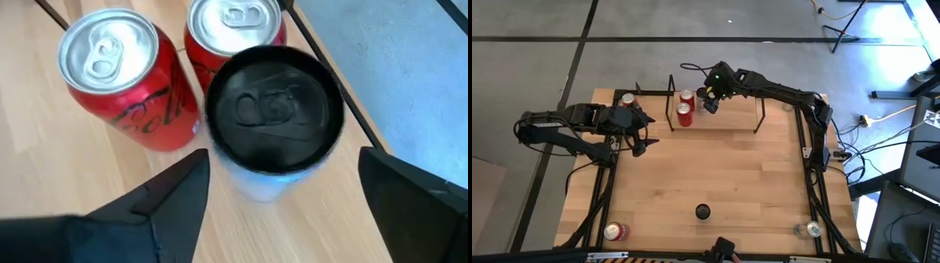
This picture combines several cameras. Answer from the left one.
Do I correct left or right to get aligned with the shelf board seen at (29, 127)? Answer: left
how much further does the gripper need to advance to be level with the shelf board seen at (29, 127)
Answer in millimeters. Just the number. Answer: 181
